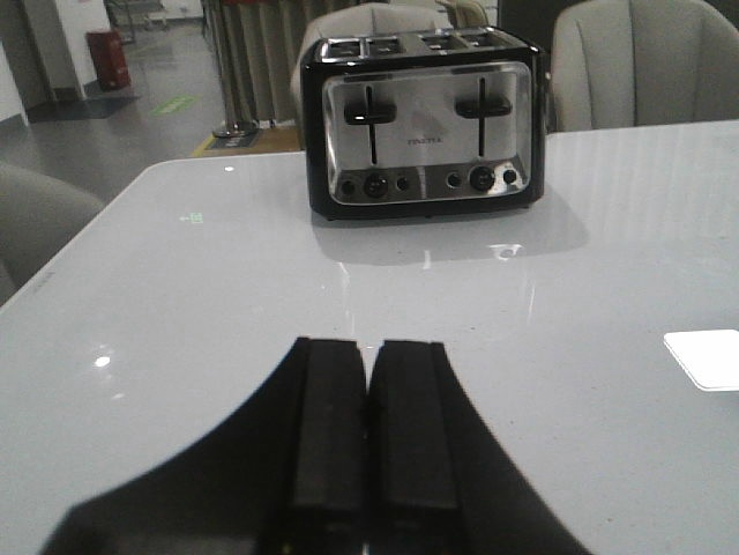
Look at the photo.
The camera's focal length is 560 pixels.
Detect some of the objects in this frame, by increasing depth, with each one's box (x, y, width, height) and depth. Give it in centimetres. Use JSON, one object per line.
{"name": "silver black toaster", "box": [301, 28, 244, 191], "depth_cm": 59.0}
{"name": "beige chair", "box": [0, 162, 104, 143], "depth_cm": 69.5}
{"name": "beige chair", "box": [552, 0, 187, 131], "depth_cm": 131.0}
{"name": "beige chair", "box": [291, 2, 160, 117], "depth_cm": 147.0}

